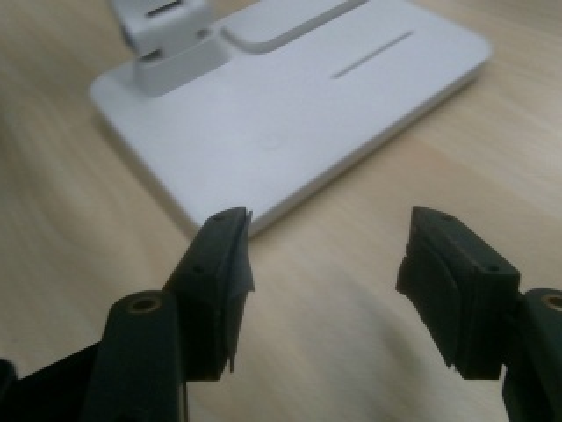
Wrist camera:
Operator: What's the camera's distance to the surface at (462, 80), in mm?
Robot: 176
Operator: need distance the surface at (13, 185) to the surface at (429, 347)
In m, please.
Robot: 0.187
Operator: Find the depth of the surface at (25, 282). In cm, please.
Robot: 14.6
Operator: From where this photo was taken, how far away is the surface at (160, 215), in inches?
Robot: 6.2
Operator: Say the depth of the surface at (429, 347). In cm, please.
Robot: 11.6
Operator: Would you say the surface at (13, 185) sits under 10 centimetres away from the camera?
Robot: No
